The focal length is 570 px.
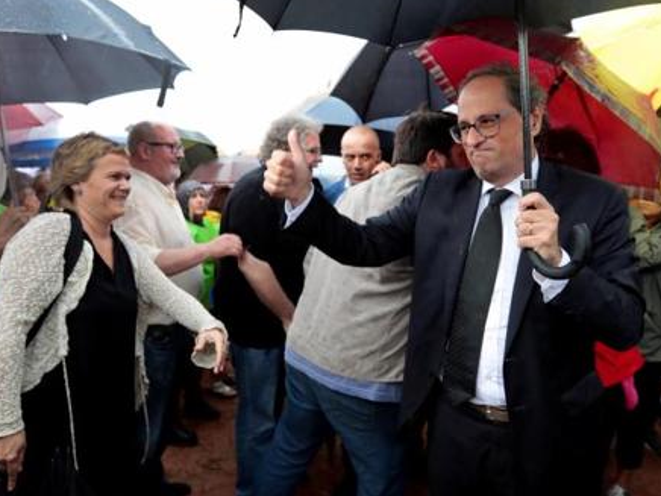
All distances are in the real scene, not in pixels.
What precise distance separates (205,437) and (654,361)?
11.2 ft

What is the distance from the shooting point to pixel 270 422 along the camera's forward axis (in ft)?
10.7

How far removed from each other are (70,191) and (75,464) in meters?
1.10

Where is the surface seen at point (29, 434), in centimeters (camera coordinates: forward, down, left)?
(216, 71, 115)

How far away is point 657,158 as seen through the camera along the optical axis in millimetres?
2923

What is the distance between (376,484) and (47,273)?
5.20 feet

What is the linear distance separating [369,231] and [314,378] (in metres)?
0.74

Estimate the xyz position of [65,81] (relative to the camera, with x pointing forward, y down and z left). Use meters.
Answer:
(3.63, -1.09, 1.73)

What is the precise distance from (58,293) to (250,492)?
6.71 feet

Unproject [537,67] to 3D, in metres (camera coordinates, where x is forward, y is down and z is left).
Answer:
(2.64, -0.84, -0.97)

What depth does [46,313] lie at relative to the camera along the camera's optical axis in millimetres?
2103

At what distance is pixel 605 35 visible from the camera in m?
2.90

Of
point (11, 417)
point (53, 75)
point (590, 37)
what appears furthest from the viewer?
point (53, 75)

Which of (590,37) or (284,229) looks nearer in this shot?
(284,229)

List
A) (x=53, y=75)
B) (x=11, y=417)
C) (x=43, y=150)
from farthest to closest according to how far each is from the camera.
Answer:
(x=43, y=150), (x=53, y=75), (x=11, y=417)

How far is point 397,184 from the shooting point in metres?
2.47

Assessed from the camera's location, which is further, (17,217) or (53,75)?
(53,75)

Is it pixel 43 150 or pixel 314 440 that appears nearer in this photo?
pixel 314 440

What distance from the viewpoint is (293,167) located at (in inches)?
77.4

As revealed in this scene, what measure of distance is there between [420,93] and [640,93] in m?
2.35

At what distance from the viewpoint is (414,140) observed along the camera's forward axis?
2533 mm

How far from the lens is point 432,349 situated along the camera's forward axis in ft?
6.69

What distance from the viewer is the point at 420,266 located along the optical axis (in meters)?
2.15
